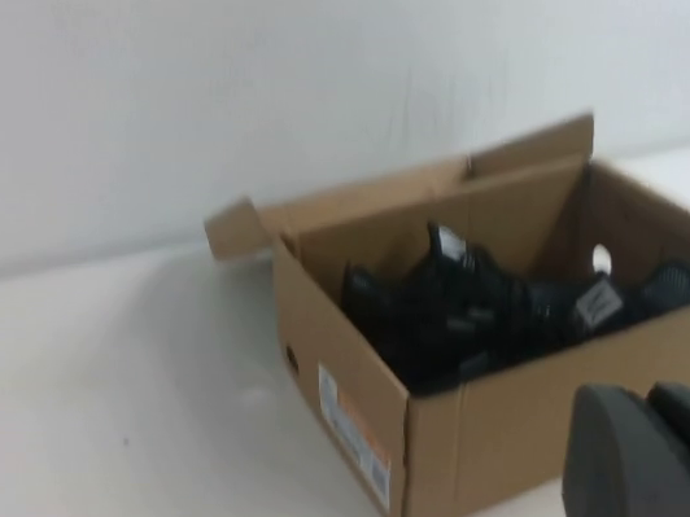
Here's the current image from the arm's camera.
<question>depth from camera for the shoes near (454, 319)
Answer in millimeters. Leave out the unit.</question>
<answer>620</answer>
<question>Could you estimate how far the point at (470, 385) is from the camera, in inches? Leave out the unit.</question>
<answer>18.4</answer>
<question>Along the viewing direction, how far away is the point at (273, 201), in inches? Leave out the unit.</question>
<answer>34.6</answer>
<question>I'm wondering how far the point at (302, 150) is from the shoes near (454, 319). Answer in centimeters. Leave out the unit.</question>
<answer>32.1</answer>
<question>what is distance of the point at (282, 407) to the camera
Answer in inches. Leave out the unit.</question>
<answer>25.1</answer>
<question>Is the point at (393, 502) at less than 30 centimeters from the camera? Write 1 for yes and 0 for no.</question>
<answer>0</answer>
